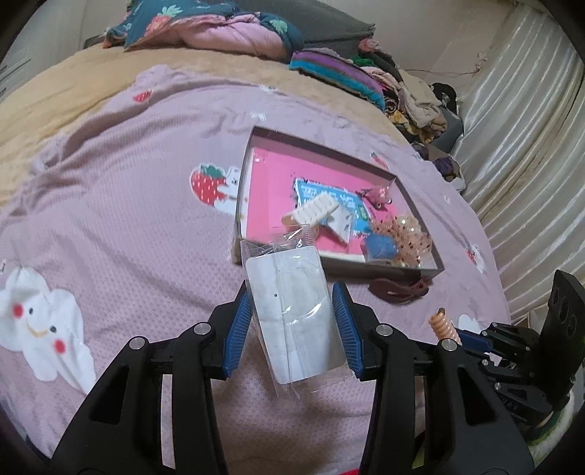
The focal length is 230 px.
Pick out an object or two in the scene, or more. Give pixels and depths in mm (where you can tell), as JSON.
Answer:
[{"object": "clear plastic packet", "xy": [292, 313]}, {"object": "bed", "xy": [128, 218], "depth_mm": 186}, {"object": "tray", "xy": [420, 268]}]

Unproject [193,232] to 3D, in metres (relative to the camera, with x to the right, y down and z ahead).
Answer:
(-0.098, -0.001, 0.211)

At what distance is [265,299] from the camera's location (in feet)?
0.34

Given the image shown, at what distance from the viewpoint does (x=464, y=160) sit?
4.718ft

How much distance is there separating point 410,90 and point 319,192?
1805mm

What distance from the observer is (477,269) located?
421 mm

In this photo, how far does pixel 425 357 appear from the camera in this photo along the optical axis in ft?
0.21

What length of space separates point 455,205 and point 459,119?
1.60 meters

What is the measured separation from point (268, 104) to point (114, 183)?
392 mm

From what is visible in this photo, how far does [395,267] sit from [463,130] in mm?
2065

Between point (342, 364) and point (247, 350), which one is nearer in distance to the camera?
point (342, 364)

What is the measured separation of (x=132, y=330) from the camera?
134 millimetres

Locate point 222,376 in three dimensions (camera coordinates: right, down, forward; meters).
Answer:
(-0.023, 0.047, 0.061)

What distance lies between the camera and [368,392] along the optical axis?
17.3 centimetres

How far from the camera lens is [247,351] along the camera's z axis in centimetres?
16.5

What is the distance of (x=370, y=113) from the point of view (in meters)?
0.91

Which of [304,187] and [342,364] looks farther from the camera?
[304,187]
